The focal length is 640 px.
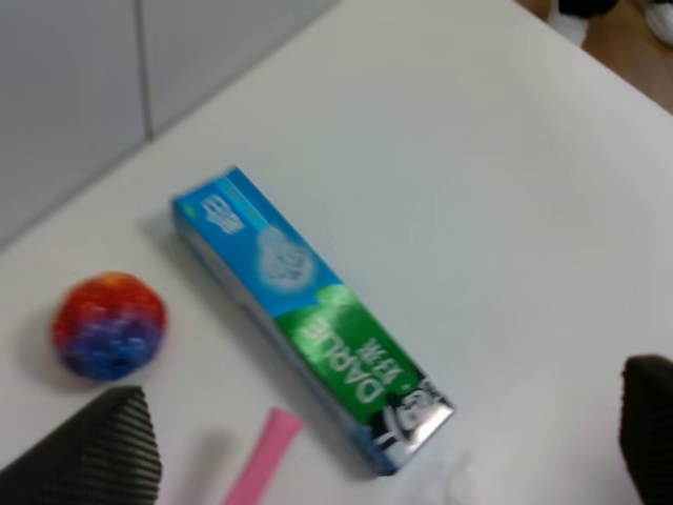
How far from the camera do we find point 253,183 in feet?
1.630

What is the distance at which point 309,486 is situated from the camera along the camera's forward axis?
402 millimetres

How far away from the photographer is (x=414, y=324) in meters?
0.472

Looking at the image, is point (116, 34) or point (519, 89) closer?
point (116, 34)

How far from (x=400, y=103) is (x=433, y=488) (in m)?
0.324

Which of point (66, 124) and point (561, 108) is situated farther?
point (561, 108)

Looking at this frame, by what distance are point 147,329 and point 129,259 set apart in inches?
2.88

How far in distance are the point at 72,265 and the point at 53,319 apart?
0.040m

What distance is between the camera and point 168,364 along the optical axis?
1.369 feet

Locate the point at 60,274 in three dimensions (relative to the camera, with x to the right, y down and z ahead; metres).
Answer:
(-0.183, 0.017, 0.429)

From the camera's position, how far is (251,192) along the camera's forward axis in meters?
0.450

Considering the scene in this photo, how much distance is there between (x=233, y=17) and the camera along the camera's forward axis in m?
0.491

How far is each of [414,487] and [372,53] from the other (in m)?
0.379

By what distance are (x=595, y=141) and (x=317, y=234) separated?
297 mm

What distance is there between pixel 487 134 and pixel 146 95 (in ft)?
0.972

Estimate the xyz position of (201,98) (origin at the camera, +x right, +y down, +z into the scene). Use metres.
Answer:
(-0.110, -0.122, 0.525)

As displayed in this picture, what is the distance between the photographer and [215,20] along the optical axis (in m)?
0.475

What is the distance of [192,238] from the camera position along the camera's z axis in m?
0.440

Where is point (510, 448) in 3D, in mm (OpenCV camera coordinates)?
(120, 139, 446)

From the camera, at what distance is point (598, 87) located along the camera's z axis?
64.3 cm

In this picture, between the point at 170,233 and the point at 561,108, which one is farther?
the point at 561,108
